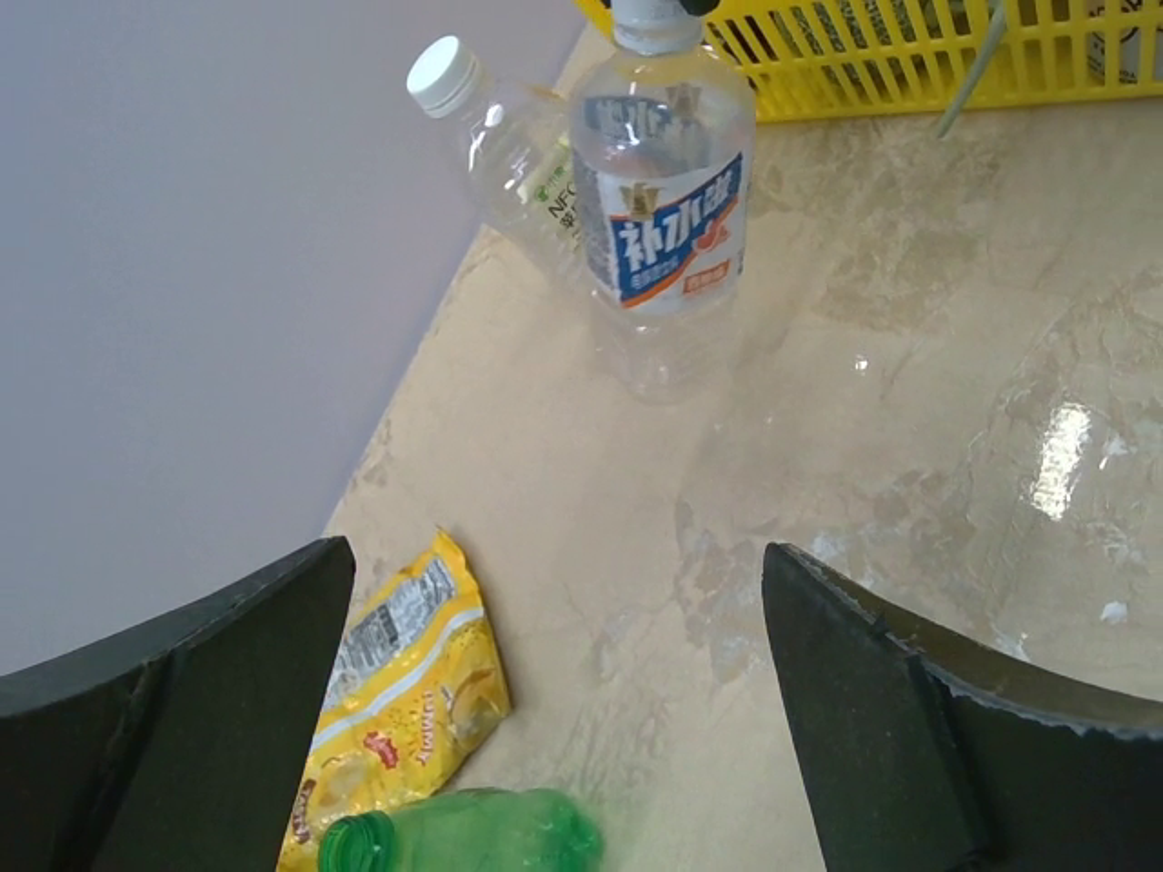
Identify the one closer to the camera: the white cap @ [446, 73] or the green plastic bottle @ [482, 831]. The green plastic bottle
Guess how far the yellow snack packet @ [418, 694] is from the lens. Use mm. About 495mm
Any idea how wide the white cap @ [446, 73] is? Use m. About 0.040m
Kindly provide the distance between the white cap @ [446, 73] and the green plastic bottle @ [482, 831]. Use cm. About 37.9cm
